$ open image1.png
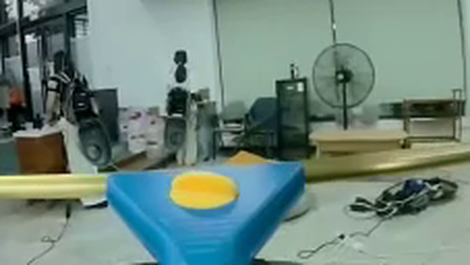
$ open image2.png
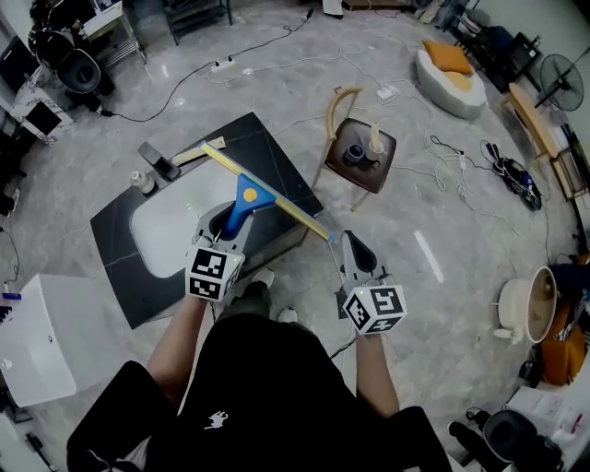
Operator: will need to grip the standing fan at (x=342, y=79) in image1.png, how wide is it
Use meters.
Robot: About 0.84 m
